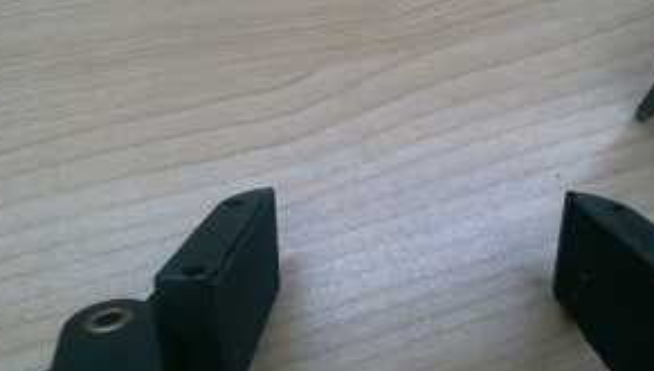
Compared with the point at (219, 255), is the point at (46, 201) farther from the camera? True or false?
true
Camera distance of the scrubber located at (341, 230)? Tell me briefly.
The camera can't see the scrubber from here.
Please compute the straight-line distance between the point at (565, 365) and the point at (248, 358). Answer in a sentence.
The vector from the point at (565, 365) to the point at (248, 358) has a length of 2.5 inches.
